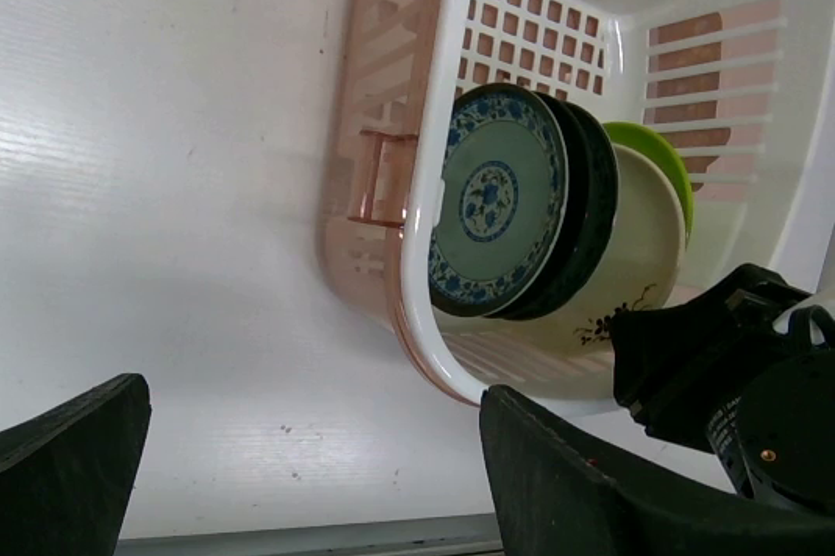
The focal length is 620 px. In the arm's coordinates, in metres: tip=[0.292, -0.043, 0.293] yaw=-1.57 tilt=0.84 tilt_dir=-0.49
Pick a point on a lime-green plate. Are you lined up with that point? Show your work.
Lime-green plate: at (639, 138)
Spot straight below the gripper: (127, 281)
Error right in the image ≈ 0.326 m
Error up in the image ≈ 0.098 m
Image right, in the arm's axes = (cos(yaw), sin(yaw)) = (cos(-1.57), sin(-1.57)) = (0.001, -1.000)
Image up, in the arm's axes = (-sin(yaw), cos(yaw)) = (1.000, 0.001)
Move = error right × image right + error up × image up = 0.326 × (0.001, -1.000) + 0.098 × (1.000, 0.001) = (0.098, -0.326) m
Target = tip + move = (0.292, -0.043) + (0.098, -0.326) = (0.390, -0.369) m
Length of the move = √(0.098² + (-0.326)²) = 0.340 m
Lined up (within 0.02 m)? 0.340 ≥ 0.02, so no
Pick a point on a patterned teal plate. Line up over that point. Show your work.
Patterned teal plate: at (497, 230)
Spot straight below the gripper: (127, 281)
Error right in the image ≈ 0.214 m
Error up in the image ≈ 0.035 m
Image right, in the arm's axes = (cos(yaw), sin(yaw)) = (cos(-1.57), sin(-1.57)) = (0.001, -1.000)
Image up, in the arm's axes = (-sin(yaw), cos(yaw)) = (1.000, 0.001)
Move = error right × image right + error up × image up = 0.214 × (0.001, -1.000) + 0.035 × (1.000, 0.001) = (0.035, -0.214) m
Target = tip + move = (0.292, -0.043) + (0.035, -0.214) = (0.327, -0.257) m
Length of the move = √(0.035² + (-0.214)²) = 0.217 m
Lined up before the move (within 0.02 m)? 0.217 ≥ 0.02, so no
